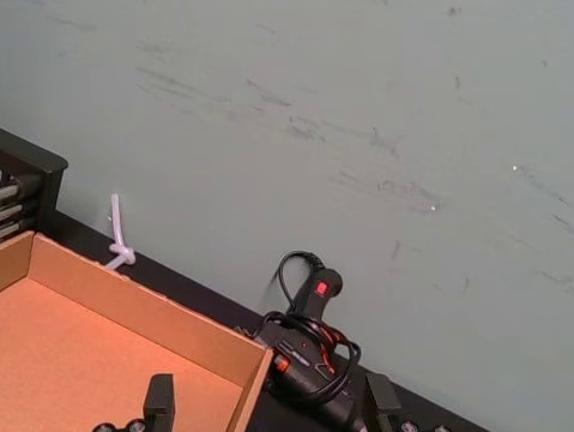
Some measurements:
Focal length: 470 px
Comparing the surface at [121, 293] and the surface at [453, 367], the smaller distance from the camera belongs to the surface at [121, 293].
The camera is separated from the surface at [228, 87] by 0.382 m.
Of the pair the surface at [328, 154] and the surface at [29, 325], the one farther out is the surface at [328, 154].
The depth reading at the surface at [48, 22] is 0.404 m.
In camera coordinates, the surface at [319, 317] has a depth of 0.361 m.
